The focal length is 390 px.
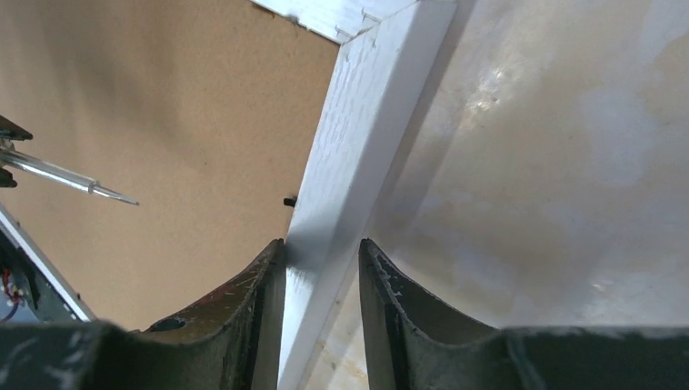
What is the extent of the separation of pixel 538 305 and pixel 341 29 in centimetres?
10.4

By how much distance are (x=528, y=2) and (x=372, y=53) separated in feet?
0.137

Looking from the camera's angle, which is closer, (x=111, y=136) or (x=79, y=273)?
(x=111, y=136)

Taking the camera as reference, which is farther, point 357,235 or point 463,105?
point 357,235

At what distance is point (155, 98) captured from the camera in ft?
0.694

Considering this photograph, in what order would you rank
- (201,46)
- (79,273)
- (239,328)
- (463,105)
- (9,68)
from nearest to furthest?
(239,328)
(463,105)
(201,46)
(9,68)
(79,273)

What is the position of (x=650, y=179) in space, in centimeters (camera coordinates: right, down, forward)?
(7.6, -0.4, 9.9)

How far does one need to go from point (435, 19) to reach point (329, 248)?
7.9cm

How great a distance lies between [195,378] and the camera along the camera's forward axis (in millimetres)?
50

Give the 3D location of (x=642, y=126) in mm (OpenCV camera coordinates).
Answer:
(72, -17, 96)

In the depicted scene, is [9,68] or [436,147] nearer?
[436,147]

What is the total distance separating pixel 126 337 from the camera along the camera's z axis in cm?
3.8

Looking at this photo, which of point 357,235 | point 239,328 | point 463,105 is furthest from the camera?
point 357,235

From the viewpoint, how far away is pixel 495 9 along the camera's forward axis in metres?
0.105

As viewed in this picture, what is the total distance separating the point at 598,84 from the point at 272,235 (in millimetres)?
143

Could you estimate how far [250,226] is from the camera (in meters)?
0.199

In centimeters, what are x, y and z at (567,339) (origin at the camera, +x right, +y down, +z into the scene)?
(1.9, 1.3, 3.5)

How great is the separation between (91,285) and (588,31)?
1.446ft

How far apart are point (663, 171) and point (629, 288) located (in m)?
0.034

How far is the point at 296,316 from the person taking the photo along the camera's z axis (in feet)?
0.527

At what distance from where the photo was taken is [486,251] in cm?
13.0

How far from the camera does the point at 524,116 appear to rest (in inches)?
4.33

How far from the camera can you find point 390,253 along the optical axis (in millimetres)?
154
